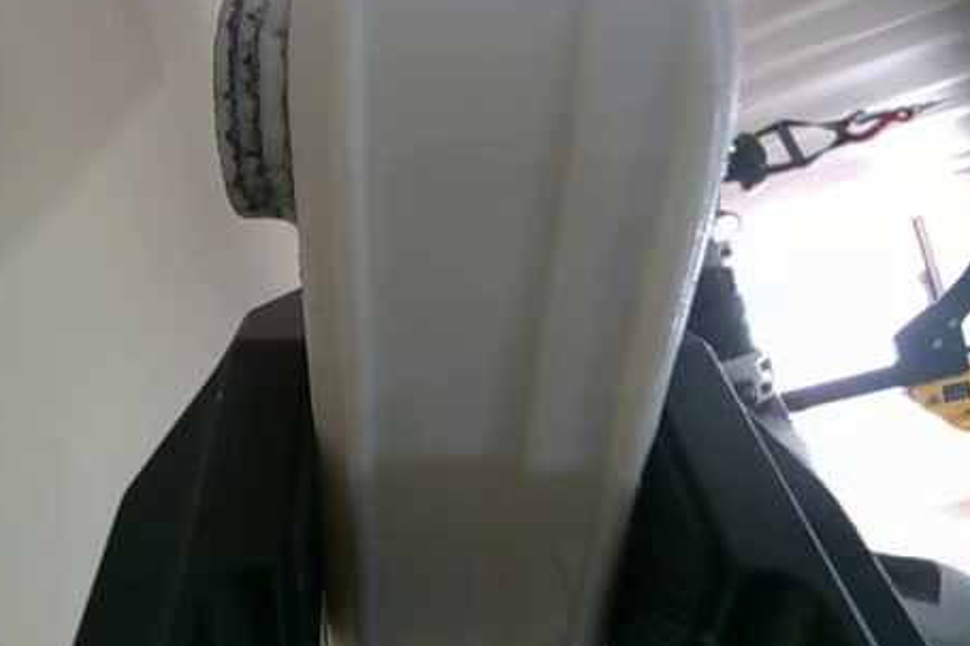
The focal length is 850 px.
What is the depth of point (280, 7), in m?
0.06
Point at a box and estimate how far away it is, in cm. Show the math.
Pixel: (508, 273)
Edge pixels: (302, 272), (693, 291)
Size in the image = sqrt((693 - 302)^2 + (291 - 272)^2) = 391 px
Actual size: about 2.6 cm
Depth = focal length * actual size / size in the image = 850 * 2.6 / 391 = 5.7 cm
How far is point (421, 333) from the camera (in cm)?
5.6
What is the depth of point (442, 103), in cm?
5.3
